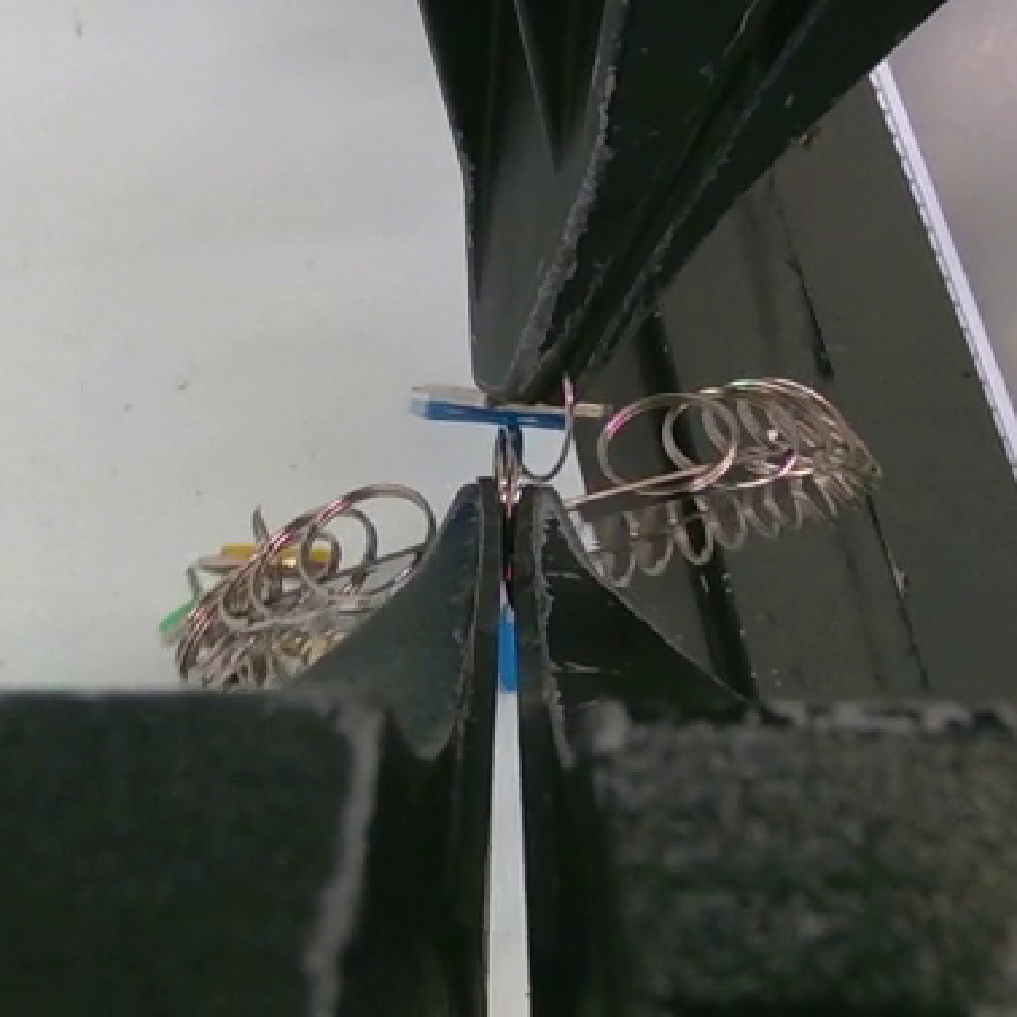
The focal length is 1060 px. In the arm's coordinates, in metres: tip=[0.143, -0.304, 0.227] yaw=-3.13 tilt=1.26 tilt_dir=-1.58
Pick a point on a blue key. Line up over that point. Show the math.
Blue key: at (474, 407)
Spot straight below the gripper: (466, 672)
Offset right in the image ≈ -0.005 m
Offset up in the image ≈ 0.012 m
Image right, in the arm's axes = (cos(yaw), sin(yaw)) = (cos(-3.13), sin(-3.13)) = (-1.000, -0.012)
Image up, in the arm's axes = (-sin(yaw), cos(yaw)) = (0.012, -1.000)
Move = offset right × image right + offset up × image up = -0.005 × (-1.000, -0.012) + 0.012 × (0.012, -1.000) = (0.005, -0.012) m
New position = tip + move = (0.143, -0.304) + (0.005, -0.012) = (0.148, -0.316) m
Length of the move = √(0.005² + (-0.012)²) = 0.013 m
Lined up to begin with (within 0.02 m)? 0.013 < 0.02, so yes
